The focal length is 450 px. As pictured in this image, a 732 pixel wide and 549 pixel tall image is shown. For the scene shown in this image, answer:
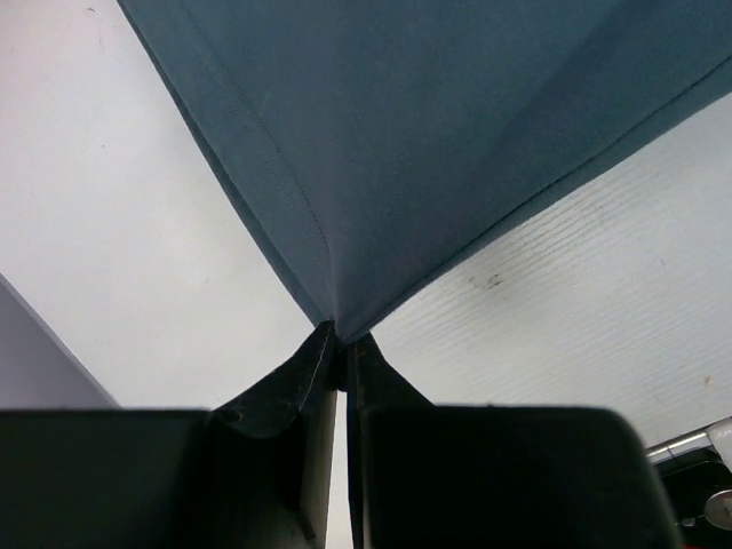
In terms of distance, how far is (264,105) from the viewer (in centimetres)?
23.8

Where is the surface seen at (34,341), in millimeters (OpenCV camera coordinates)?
(-257, 47, 347)

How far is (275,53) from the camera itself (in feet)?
0.751

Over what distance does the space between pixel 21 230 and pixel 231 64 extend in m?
0.202

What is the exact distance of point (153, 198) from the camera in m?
0.278

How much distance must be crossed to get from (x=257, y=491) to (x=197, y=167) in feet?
0.800

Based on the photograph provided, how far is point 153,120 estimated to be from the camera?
0.261m

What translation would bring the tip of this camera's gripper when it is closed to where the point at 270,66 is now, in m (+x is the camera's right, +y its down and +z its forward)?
(-0.042, -0.129, 0.082)

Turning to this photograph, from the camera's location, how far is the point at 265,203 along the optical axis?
0.837 ft

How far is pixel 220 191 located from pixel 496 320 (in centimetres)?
17.9

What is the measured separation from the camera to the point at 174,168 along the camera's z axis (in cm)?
26.8

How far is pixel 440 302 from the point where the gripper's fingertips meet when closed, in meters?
0.122

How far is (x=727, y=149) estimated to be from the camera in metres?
0.203

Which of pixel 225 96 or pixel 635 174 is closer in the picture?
pixel 635 174

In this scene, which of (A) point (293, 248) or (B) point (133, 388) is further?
(B) point (133, 388)

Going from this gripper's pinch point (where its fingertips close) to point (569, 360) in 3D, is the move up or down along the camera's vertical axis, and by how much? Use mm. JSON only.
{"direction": "down", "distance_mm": 29}

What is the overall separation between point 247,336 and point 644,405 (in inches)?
9.61

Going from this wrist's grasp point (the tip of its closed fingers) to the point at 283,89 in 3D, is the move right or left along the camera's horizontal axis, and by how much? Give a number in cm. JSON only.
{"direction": "left", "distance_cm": 3.6}

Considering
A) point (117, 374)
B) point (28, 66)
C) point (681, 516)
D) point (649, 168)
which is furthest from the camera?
point (117, 374)

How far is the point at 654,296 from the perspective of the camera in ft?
0.762

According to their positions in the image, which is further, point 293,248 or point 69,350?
point 69,350

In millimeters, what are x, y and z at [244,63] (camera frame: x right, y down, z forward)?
(-62, -115, 234)

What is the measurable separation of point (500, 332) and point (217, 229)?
0.181 meters

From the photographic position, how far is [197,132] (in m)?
0.256

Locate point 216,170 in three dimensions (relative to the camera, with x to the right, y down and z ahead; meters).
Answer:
(-0.085, -0.065, 0.262)

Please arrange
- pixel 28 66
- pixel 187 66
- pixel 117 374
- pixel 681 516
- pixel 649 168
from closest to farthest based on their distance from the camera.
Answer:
1. pixel 681 516
2. pixel 649 168
3. pixel 187 66
4. pixel 28 66
5. pixel 117 374
